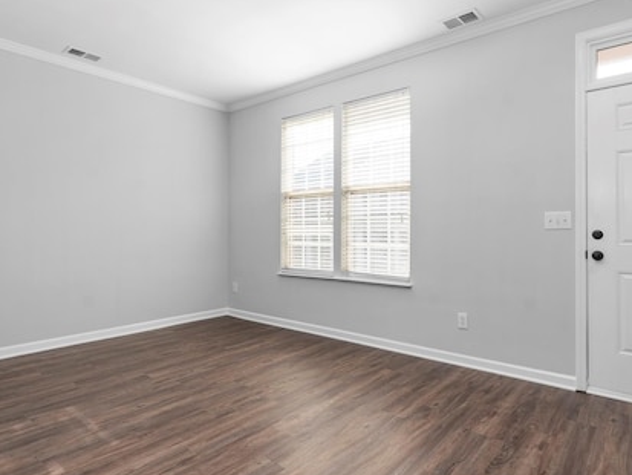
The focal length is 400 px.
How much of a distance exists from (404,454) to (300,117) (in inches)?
148

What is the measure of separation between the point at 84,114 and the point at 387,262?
349cm

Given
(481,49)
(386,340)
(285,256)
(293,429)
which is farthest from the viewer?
(285,256)

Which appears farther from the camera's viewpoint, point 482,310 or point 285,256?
point 285,256

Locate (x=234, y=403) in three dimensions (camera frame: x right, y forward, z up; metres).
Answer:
(-0.54, 2.77, -1.12)

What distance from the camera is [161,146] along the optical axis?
16.1 ft

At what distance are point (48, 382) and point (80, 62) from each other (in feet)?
10.1

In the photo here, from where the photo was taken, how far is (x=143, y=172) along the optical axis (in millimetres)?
4755

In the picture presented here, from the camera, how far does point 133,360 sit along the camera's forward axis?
3.71 metres

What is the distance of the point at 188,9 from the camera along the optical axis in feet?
10.5

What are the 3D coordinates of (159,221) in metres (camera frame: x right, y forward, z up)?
(-1.86, 4.94, 0.20)

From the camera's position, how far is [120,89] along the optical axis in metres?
4.53

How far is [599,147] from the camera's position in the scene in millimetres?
2783

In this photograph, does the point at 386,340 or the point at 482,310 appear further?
the point at 386,340

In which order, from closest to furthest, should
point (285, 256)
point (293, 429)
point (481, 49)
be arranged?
point (293, 429)
point (481, 49)
point (285, 256)

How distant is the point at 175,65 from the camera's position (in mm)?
4271

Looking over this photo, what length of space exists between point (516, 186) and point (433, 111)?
39.9 inches

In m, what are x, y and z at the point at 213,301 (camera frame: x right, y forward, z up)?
(-1.36, 5.50, -0.85)

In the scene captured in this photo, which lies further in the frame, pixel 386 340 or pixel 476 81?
pixel 386 340

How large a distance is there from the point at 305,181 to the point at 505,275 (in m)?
2.47

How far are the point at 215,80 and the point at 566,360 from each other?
441 cm

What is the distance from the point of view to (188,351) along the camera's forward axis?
3.97 m

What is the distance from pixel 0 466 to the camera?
6.82 feet
